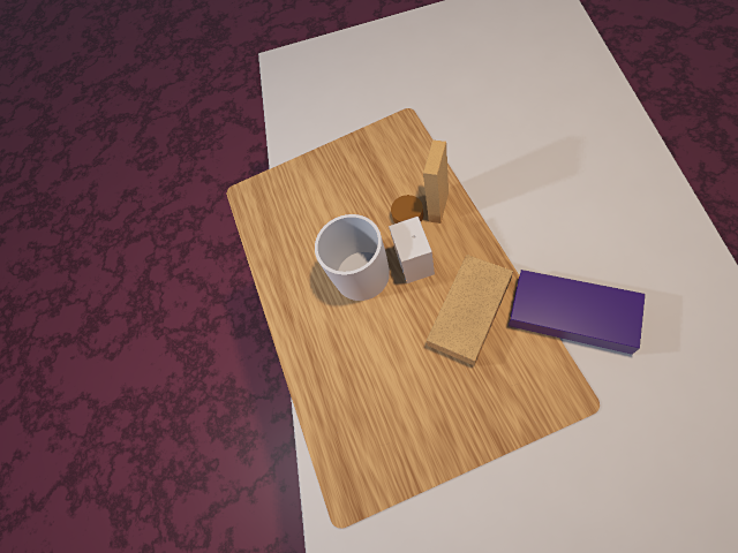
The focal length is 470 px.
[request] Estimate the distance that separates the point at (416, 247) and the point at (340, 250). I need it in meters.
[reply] 0.129
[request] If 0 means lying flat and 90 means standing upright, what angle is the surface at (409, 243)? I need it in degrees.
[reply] 2
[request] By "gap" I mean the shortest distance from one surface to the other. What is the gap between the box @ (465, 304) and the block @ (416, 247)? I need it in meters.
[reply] 0.035
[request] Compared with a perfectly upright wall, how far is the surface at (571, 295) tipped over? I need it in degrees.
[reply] 90
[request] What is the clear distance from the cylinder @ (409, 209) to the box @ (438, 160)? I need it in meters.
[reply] 0.011
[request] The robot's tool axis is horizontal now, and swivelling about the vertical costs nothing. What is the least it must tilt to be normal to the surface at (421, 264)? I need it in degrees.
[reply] 0
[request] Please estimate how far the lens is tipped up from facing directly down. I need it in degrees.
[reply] 27
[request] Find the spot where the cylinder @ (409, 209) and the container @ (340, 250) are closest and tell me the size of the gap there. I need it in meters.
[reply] 0.055
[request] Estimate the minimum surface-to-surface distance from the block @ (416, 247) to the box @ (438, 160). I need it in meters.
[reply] 0.036
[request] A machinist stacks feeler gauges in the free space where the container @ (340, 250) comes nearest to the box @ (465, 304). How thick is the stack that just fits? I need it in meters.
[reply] 0.093
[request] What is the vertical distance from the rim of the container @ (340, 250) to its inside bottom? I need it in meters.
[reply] 0.099
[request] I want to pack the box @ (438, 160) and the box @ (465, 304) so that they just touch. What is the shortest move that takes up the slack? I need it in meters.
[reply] 0.078
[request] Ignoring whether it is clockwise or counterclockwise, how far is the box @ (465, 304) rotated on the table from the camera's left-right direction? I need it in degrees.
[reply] 63
